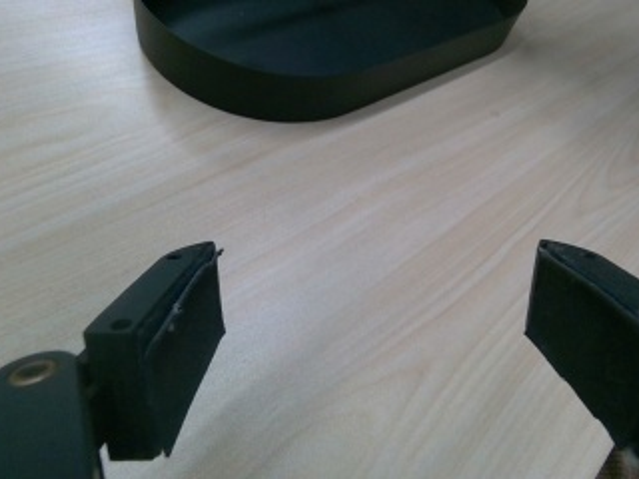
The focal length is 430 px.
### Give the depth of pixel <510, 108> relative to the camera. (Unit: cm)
About 27.8 cm.

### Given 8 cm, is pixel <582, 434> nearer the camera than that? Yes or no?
no

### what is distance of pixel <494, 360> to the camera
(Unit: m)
The camera is 0.173 m from pixel <494, 360>.

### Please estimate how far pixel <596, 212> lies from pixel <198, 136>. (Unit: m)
roughly 0.219 m

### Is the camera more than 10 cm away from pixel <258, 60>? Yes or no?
yes

